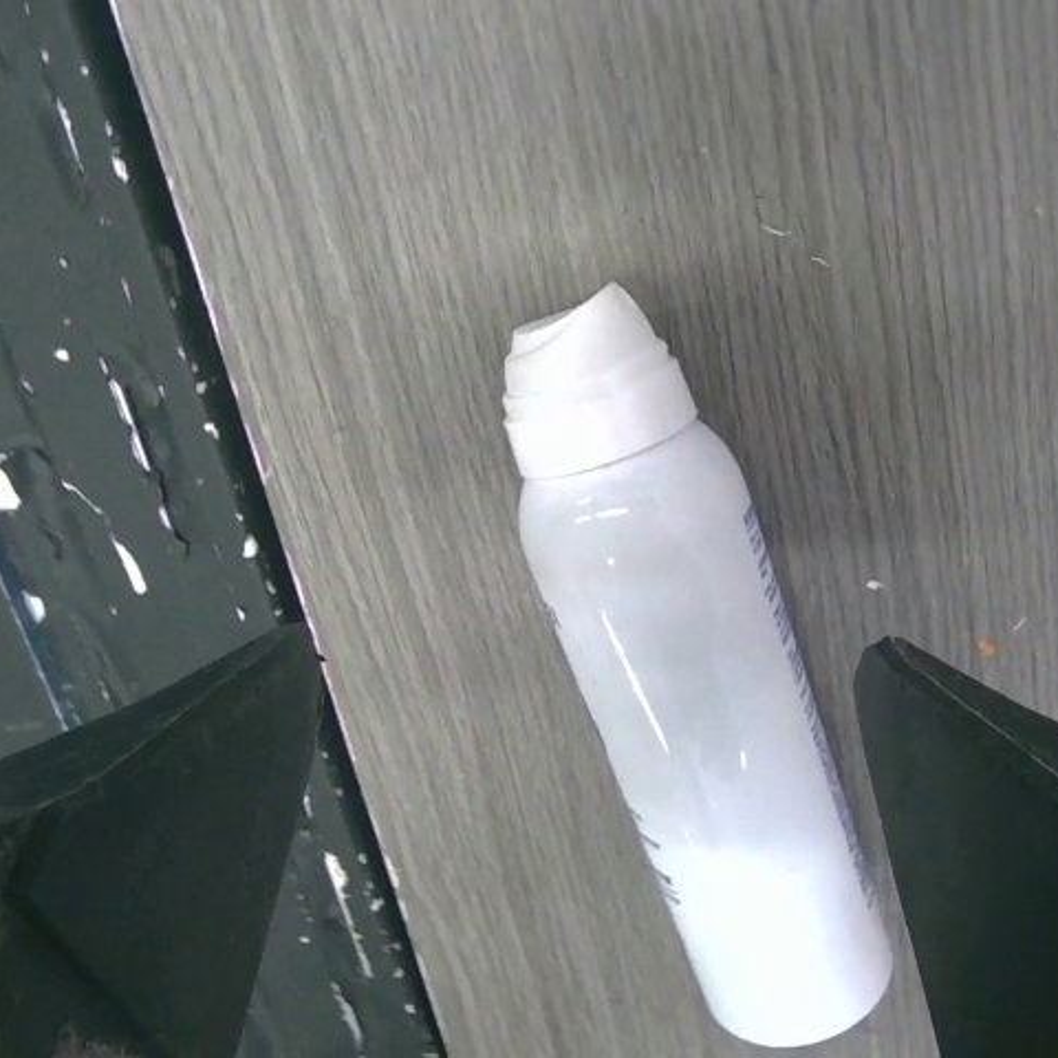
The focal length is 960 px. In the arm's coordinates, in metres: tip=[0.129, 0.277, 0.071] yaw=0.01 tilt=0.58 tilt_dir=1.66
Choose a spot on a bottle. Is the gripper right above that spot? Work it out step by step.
Bottle: at (638, 519)
Spot straight below the gripper: (591, 607)
Error right in the picture: about 0.008 m
Error up in the picture: about 0.017 m
Picture right, in the arm's axes = (cos(yaw), sin(yaw)) = (cos(0.01), sin(0.01)) = (1.000, 0.010)
Picture up, in the arm's axes = (-sin(yaw), cos(yaw)) = (-0.010, 1.000)
Move = error right * picture right + error up * picture up = 0.008 * (1.000, 0.010) + 0.017 * (-0.010, 1.000) = (0.008, 0.017) m
New position = tip + move = (0.129, 0.277) + (0.008, 0.017) = (0.137, 0.294) m
Distance to move = sqrt(0.008^2 + 0.017^2) = 0.019 m
Lined up (within 0.02 m)? 0.019 < 0.02, so yes
